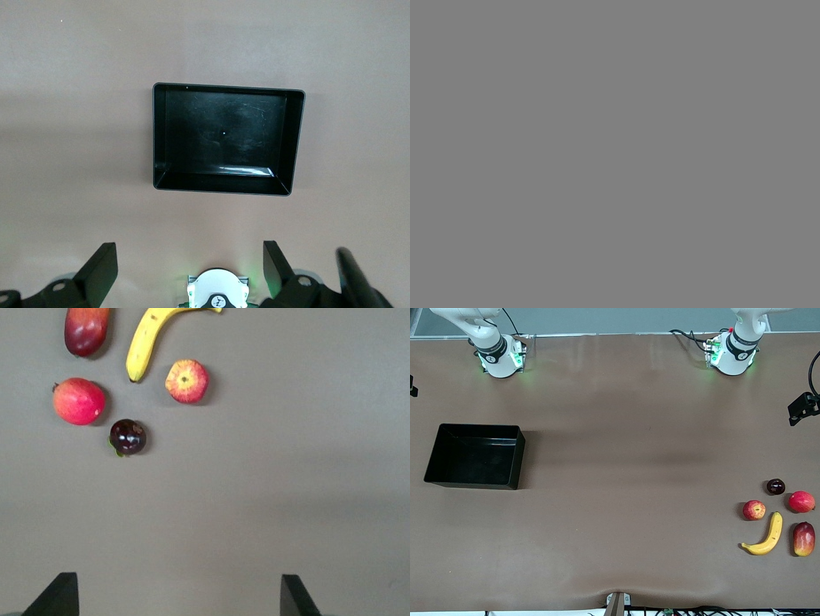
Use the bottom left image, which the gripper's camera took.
[INFO] lens-to-apple at (186, 380) distance: 52.7 centimetres
[INFO] lens-to-banana at (156, 324) distance: 54.5 centimetres
[INFO] lens-to-spot at pixel (186, 494) distance: 61.5 centimetres
[INFO] lens-to-spot at pixel (344, 397) distance: 57.9 centimetres
[INFO] lens-to-spot at pixel (177, 511) distance: 62.0 centimetres
[INFO] lens-to-spot at pixel (328, 352) distance: 57.1 centimetres
[INFO] depth at the spot at pixel (351, 457): 59.1 centimetres
[INFO] the spot at pixel (151, 384) distance from viewpoint: 59.3 centimetres
